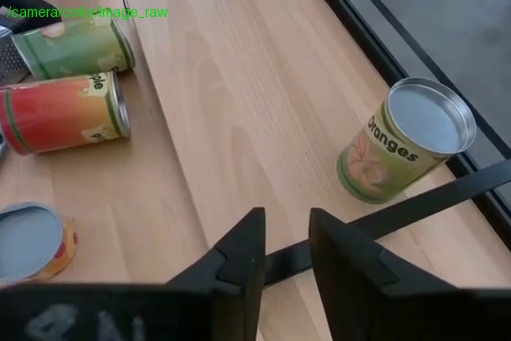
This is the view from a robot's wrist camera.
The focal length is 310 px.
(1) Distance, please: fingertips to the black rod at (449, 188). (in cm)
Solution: 9.6 centimetres
